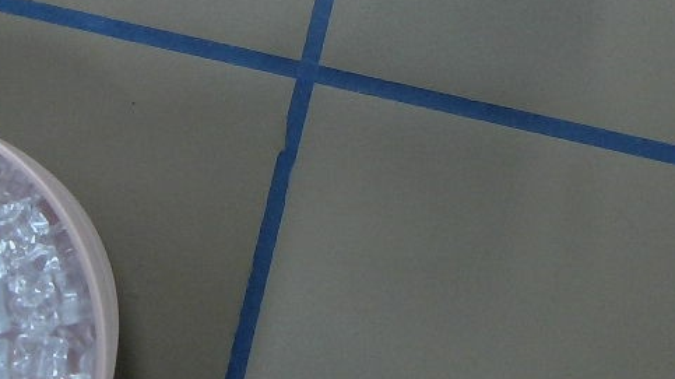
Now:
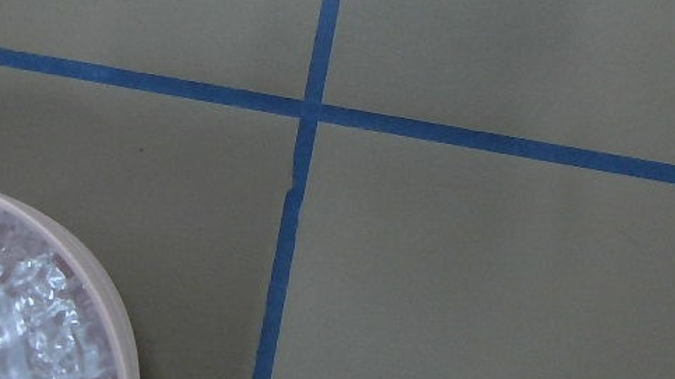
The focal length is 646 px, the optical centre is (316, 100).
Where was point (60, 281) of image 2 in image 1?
[43, 227]
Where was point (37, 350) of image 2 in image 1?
[16, 294]
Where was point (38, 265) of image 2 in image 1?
[21, 208]
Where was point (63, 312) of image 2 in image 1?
[44, 257]
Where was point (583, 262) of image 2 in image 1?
[576, 239]
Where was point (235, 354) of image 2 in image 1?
[218, 313]
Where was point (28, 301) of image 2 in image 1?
[9, 244]
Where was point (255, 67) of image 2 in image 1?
[252, 25]
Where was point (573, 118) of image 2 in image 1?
[574, 92]
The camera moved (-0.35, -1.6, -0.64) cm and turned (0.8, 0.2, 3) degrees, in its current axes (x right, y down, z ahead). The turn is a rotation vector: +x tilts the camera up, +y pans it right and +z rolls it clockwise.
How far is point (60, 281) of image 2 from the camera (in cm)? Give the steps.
Same point in image 1: (43, 227)
Lens distortion: small
Without the rotation = (43, 227) rotated by (-0.8, -0.2, -3) degrees = (47, 251)
Parallax in y = 251 - 281 = -30 px
Pixels from centre = 251 - 100 = 151 px
Depth = (focal length * move down - pixels from centre * move ahead) / parallax = (646 * (-1.6) - 151 * (-0.64)) / (-30) = (-1033.6 - (-96.64)) / (-30) = -936.96 / (-30) = 31.2 cm
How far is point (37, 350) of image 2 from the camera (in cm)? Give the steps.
Same point in image 1: (16, 294)
Lens distortion: small
Without the rotation = (16, 294) rotated by (-0.8, -0.2, -3) degrees = (23, 320)
Parallax in y = 320 - 350 = -30 px
Pixels from centre = 320 - 100 = 220 px
Depth = (focal length * move down - pixels from centre * move ahead) / parallax = (646 * (-1.6) - 220 * (-0.64)) / (-30) = (-1033.6 - (-140.8)) / (-30) = -892.8 / (-30) = 29.8 cm
